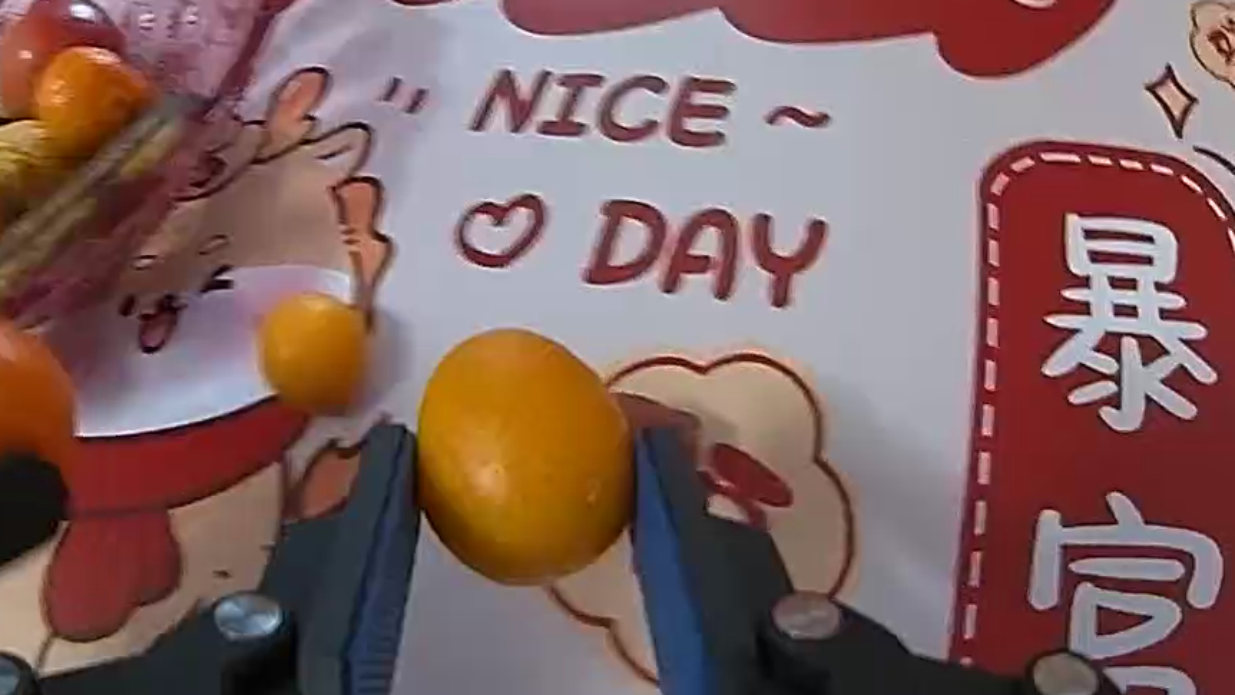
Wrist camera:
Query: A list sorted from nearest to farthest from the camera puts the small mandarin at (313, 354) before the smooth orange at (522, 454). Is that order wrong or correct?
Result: wrong
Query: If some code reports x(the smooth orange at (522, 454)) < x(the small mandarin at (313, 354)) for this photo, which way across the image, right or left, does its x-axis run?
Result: left
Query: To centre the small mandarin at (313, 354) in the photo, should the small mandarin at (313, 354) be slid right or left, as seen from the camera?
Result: right
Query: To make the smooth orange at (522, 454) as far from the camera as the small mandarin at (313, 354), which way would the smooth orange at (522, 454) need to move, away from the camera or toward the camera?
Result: away from the camera
